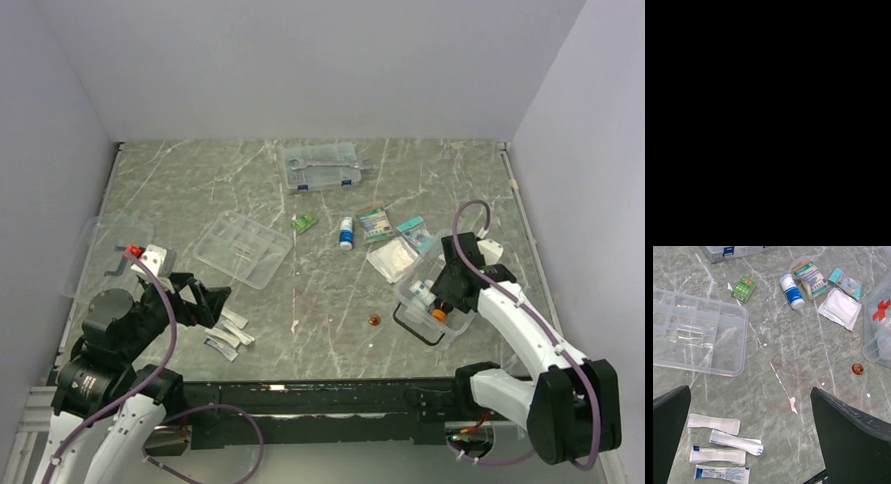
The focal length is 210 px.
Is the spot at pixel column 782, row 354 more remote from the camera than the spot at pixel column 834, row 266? No
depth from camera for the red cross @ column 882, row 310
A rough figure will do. It's 509 mm away.
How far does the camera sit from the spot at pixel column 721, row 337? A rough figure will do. Estimated at 419 mm.
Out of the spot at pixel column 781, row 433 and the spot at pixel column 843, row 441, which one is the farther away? I'd go with the spot at pixel column 781, row 433.
